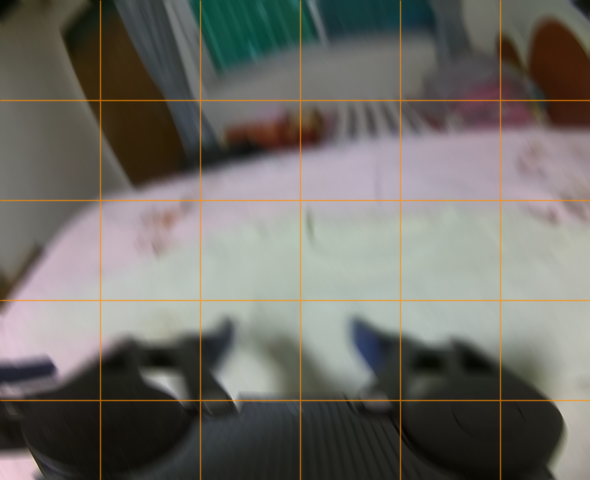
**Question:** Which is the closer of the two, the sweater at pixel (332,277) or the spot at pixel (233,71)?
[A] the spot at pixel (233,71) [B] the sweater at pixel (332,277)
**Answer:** [B] the sweater at pixel (332,277)

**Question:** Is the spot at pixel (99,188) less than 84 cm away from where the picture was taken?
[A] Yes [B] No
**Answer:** [B] No

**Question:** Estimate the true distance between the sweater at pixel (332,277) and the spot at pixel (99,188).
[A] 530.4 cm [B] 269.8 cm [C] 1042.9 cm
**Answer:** [B] 269.8 cm

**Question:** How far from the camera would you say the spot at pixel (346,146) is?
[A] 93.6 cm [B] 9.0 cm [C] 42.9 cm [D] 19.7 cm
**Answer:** [C] 42.9 cm

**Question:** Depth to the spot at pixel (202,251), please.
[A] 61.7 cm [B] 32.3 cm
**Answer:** [B] 32.3 cm

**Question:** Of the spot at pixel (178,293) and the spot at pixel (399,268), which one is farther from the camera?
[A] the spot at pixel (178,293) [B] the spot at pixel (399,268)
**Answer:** [A] the spot at pixel (178,293)

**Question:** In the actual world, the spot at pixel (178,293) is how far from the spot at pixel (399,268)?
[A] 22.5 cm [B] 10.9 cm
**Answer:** [A] 22.5 cm

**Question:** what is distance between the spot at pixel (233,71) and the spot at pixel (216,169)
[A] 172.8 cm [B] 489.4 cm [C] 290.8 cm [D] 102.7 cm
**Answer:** [D] 102.7 cm

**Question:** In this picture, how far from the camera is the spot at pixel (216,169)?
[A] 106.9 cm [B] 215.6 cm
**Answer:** [A] 106.9 cm

